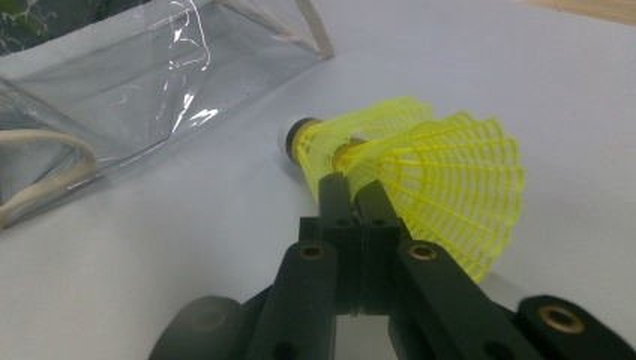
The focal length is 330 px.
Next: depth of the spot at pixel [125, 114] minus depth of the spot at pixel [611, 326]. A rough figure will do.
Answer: Just about 5 inches.
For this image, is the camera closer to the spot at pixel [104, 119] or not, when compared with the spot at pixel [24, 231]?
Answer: no
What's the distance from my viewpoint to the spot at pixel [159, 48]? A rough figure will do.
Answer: It's about 12 inches away.
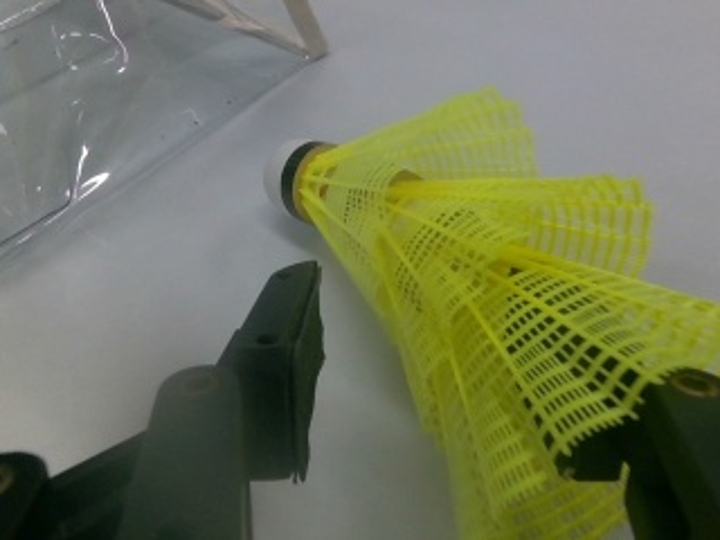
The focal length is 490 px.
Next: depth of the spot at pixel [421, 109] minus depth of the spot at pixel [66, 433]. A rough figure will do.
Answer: Just about 3 inches.
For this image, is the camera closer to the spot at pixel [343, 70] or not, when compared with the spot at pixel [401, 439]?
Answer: no
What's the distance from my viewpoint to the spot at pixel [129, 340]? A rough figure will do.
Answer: It's about 6 inches away.
